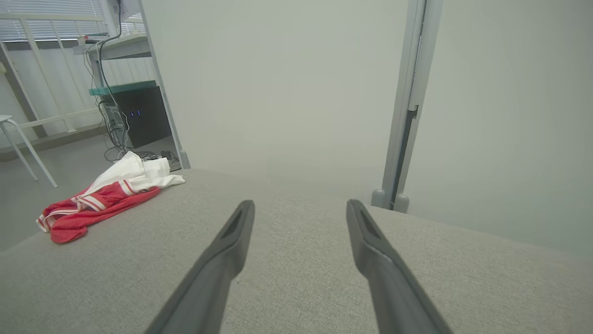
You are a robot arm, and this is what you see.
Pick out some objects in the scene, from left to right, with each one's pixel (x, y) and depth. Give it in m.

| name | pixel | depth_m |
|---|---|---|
| red and white cloth | [131, 181] | 0.470 |
| grey desk | [136, 45] | 1.205 |
| black computer tower | [143, 109] | 2.076 |
| grey desk | [299, 274] | 0.288 |
| white partition panel | [303, 93] | 0.719 |
| white partition panel | [503, 145] | 0.524 |

